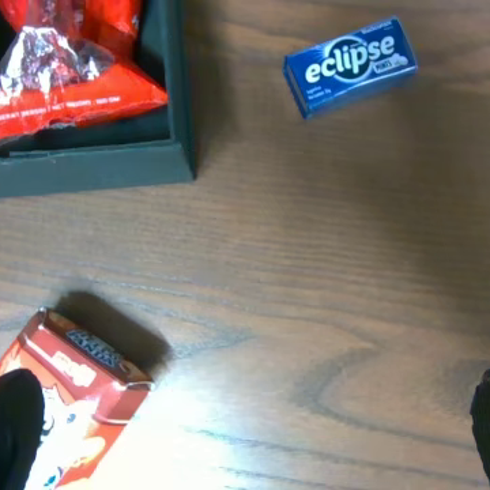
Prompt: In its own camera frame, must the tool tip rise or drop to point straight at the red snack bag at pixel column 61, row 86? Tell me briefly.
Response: Up.

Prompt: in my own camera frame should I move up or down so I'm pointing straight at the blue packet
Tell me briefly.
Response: Needs to go up.

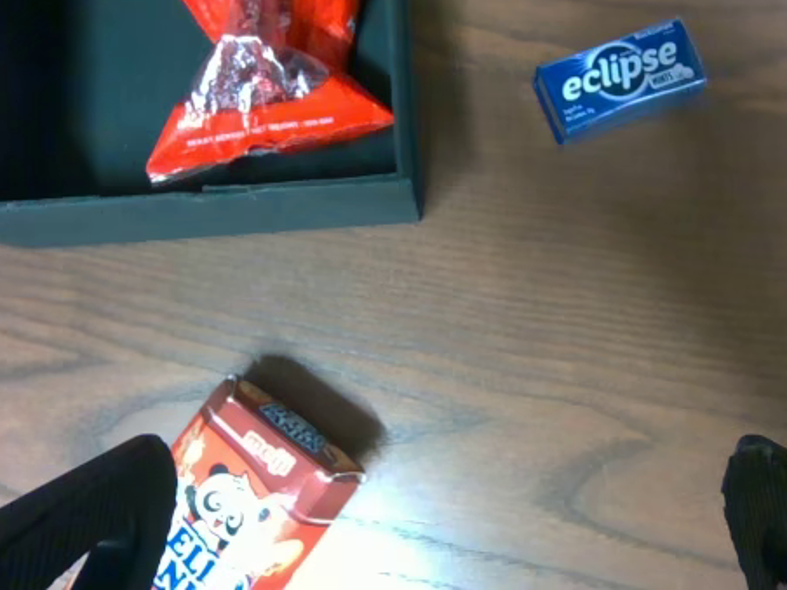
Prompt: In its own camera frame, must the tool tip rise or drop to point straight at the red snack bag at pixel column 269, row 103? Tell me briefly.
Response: Up.

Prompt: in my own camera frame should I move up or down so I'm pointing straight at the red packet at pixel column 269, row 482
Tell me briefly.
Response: Needs to go down.

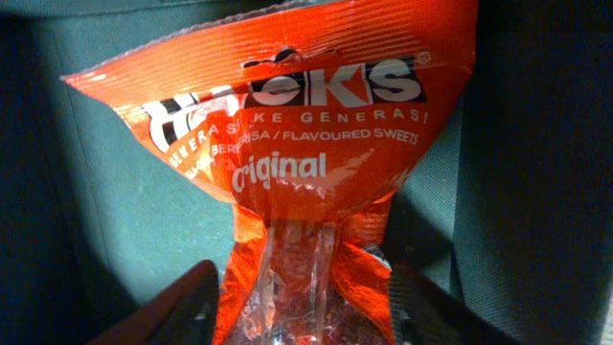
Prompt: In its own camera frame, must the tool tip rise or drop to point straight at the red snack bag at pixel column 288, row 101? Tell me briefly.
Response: Up.

